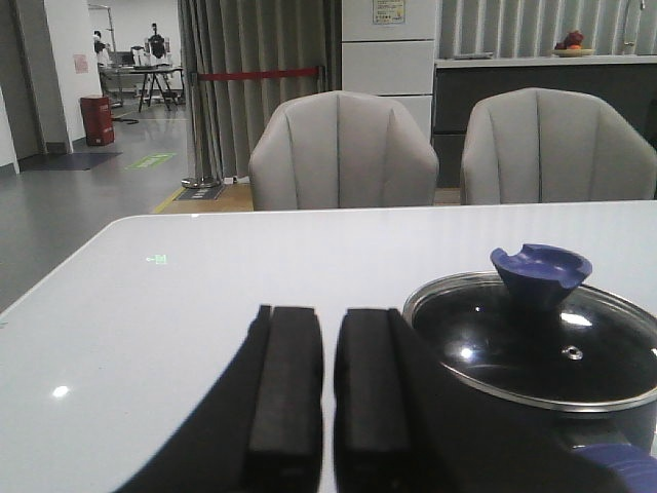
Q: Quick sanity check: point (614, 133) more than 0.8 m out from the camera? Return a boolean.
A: True
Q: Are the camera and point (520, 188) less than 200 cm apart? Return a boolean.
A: True
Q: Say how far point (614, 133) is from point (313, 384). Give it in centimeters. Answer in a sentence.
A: The Euclidean distance from point (614, 133) to point (313, 384) measures 139.2 cm.
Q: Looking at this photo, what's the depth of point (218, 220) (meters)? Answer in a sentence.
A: The distance between the lens and point (218, 220) is 0.855 m.
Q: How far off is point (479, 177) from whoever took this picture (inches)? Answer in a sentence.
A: The distance from the camera to point (479, 177) is 48.7 in.
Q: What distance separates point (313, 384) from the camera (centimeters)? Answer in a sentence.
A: In camera coordinates, point (313, 384) has a depth of 8.9 cm.
